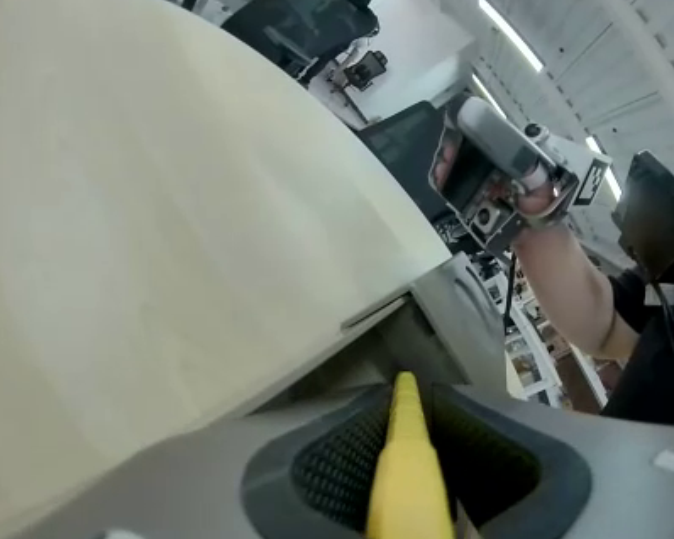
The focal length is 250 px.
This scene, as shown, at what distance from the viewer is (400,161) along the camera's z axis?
954 millimetres

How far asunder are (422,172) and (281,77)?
0.715m

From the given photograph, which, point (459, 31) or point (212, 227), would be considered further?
point (459, 31)

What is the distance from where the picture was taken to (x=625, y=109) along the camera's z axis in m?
1.265

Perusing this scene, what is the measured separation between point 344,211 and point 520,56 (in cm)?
459.4

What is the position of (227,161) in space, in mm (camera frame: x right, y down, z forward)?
(-82, -76, 180)

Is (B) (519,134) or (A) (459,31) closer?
(B) (519,134)

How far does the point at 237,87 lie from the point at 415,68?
5510 millimetres

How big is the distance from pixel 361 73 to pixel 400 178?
15.431ft

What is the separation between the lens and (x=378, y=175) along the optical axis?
0.468m

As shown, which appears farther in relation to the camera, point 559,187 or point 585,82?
point 585,82

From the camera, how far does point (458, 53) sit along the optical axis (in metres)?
3.697

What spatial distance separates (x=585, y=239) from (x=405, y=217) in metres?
5.997

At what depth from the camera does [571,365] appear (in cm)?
242.8

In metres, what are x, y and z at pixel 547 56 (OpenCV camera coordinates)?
(2.507, -2.806, 1.947)

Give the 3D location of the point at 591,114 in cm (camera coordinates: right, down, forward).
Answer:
(304.8, -199.9, 186.3)

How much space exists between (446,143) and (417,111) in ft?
3.175

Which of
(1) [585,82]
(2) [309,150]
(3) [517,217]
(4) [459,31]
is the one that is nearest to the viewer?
(3) [517,217]

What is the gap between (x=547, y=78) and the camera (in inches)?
88.27

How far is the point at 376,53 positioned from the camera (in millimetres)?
3973

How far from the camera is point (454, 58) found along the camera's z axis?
378.1cm

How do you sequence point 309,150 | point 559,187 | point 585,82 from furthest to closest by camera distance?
1. point 585,82
2. point 309,150
3. point 559,187

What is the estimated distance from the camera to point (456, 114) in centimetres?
14.9
